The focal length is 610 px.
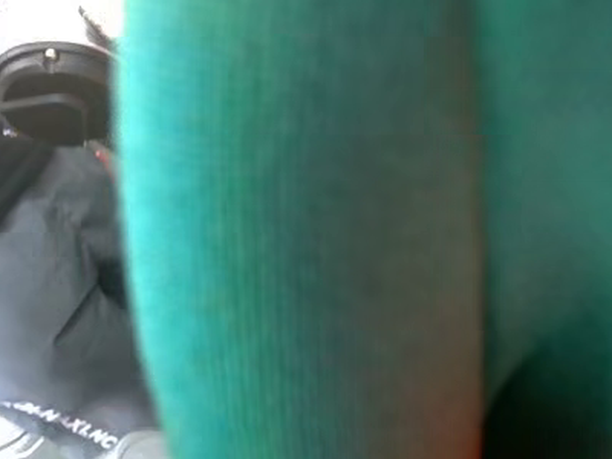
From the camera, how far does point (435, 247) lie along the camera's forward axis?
0.061 metres

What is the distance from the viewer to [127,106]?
65mm

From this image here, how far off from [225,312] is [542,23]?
0.139 feet

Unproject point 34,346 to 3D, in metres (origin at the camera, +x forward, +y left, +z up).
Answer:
(0.642, 0.285, -0.123)

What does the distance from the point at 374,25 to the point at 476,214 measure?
2.2 centimetres

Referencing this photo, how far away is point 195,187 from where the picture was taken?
2.48 inches

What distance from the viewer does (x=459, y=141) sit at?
0.060 m

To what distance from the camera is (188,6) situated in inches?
2.37

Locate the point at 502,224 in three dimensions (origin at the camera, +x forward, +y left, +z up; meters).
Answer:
(0.064, -0.021, 0.001)

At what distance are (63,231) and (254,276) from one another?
0.610 metres

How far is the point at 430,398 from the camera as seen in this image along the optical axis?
0.204 ft

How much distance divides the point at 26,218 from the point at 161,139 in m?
0.596

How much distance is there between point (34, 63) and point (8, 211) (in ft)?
1.160

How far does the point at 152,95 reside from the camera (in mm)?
63

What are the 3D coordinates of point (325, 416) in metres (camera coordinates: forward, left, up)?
(0.059, -0.002, -0.018)

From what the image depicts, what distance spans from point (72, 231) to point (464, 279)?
618 mm

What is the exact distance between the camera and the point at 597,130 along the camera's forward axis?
0.060m

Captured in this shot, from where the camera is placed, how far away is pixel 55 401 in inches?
26.46
